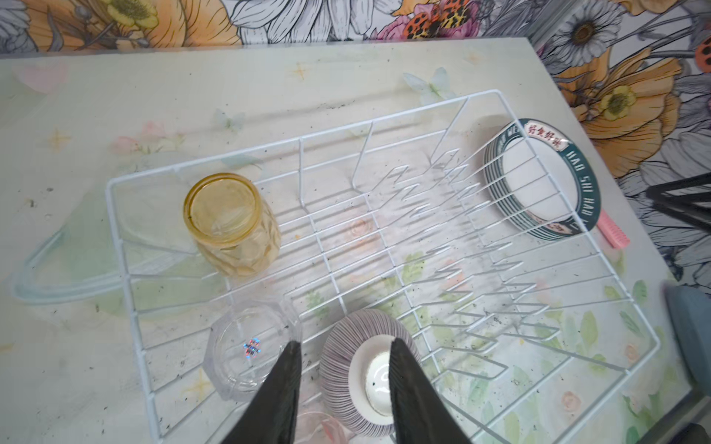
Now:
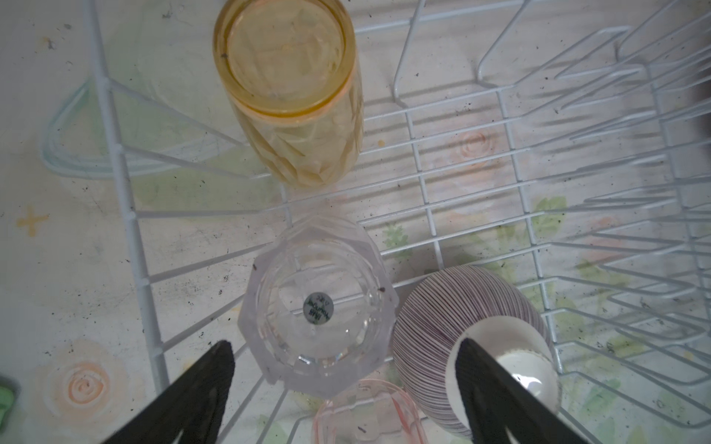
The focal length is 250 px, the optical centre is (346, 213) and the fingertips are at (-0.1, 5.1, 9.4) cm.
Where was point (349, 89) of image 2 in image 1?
[261, 222]
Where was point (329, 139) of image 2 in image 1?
[254, 247]
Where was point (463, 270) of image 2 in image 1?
[358, 312]
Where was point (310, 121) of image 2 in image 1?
[241, 242]
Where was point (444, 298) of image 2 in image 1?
[344, 334]
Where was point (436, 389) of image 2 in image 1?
[344, 398]
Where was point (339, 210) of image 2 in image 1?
[271, 289]
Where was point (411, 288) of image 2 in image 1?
[327, 334]
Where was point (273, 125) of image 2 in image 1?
[219, 248]
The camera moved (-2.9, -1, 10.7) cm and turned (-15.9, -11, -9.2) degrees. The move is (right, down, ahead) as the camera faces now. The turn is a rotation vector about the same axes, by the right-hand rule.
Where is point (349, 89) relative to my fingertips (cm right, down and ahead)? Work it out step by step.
Same point in image 1: (261, 222)
Lens distortion: small, but non-square pixels can throw off triangulation
Depth by eye ≈ 11.0 cm
Right of the camera ≈ 0.1 cm
Down from the camera ≈ -5.1 cm
From the fingertips = (right, down, depth) - fingertips = (0.1, -5.1, 11.0) - (-0.1, 5.1, 9.4) = (0.2, -10.2, 1.6) cm
Would the fingertips close on that exact spot? no
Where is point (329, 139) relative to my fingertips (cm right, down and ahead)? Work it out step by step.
Same point in image 1: (254, 247)
Lens distortion: small, but non-square pixels can throw off triangulation
Depth by eye ≈ 12.7 cm
Right of the camera ≈ -0.9 cm
Down from the camera ≈ -3.5 cm
From the fingertips = (right, down, depth) - fingertips = (-0.9, -3.5, 12.7) - (-0.1, 5.1, 9.4) = (-0.8, -8.6, 3.3) cm
Would the fingertips close on that exact spot? no
